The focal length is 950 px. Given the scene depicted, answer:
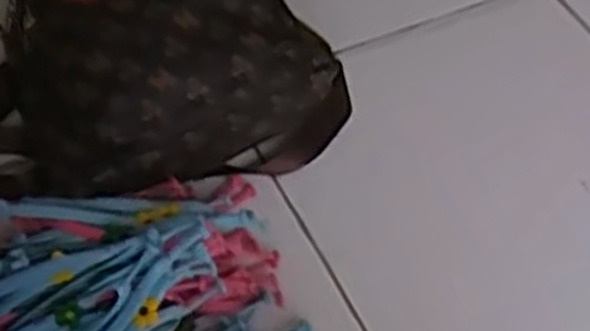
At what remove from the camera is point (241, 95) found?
2.552ft

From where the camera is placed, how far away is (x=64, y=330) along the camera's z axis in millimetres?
695

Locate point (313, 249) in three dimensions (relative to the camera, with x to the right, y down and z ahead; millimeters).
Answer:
(15, 74, 849)

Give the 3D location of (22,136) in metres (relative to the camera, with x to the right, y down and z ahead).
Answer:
(-0.248, -0.026, 0.847)

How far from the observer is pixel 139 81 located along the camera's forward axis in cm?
76.0

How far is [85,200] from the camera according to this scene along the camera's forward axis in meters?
0.769

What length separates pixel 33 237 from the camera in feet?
2.468

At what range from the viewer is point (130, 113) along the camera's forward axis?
76.6 centimetres

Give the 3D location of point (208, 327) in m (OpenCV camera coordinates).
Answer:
(-0.070, 0.130, 0.774)

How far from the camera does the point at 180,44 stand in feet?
2.547

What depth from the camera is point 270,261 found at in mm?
796

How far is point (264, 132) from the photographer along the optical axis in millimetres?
829
